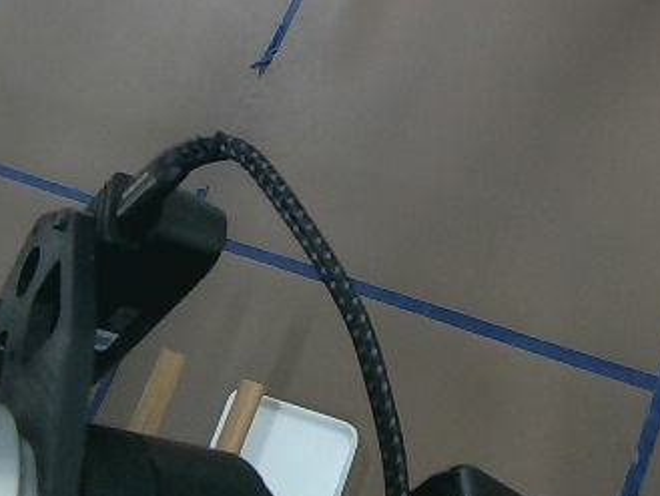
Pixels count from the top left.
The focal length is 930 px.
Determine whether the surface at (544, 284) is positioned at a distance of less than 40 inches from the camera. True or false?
True
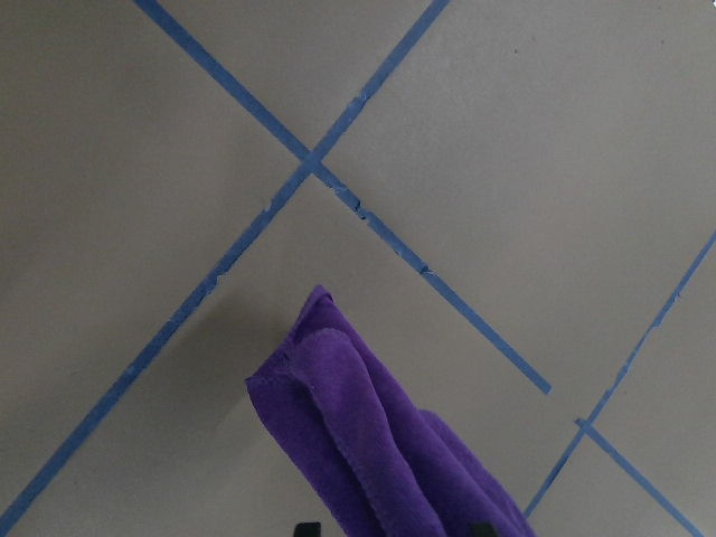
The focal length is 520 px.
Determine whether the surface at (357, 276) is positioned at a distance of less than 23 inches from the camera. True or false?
True
